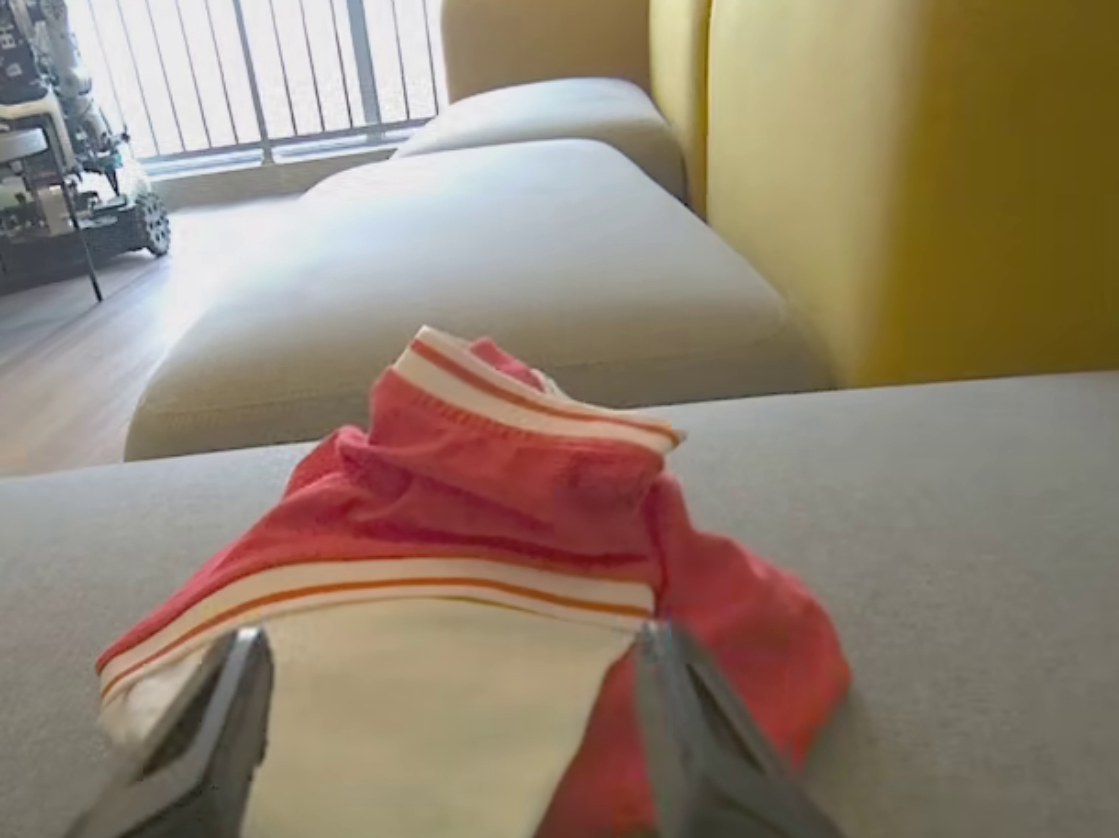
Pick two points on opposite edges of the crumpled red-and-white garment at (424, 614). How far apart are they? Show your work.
Real size ≈ 13.7 cm
Edges: (288, 480), (643, 831)
Size in the image = √((643 - 288)² + (831 - 480)²) = 499 px
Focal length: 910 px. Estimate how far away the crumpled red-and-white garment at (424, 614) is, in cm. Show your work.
Depth = focal length · real size / size in the image = 910 · 13.7 / 499 = 25.0 cm
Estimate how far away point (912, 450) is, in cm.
36.9
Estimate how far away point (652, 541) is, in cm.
24.6
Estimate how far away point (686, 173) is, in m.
1.588
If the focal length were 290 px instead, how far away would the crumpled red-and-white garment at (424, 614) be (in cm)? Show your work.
Depth = focal length · real size / size in the image = 290 · 13.7 / 499 = 8.0 cm
